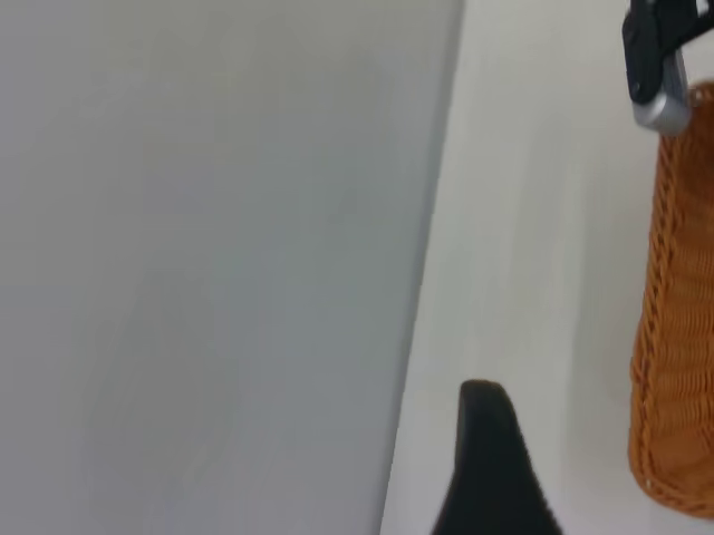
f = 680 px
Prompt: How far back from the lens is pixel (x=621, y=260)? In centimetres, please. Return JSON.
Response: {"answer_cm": 66.9}

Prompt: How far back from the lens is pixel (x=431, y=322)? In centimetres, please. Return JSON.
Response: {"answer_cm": 79.4}

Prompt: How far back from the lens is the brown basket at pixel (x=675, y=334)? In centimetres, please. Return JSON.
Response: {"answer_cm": 52.4}

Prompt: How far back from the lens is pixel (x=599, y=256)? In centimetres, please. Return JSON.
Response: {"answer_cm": 68.3}

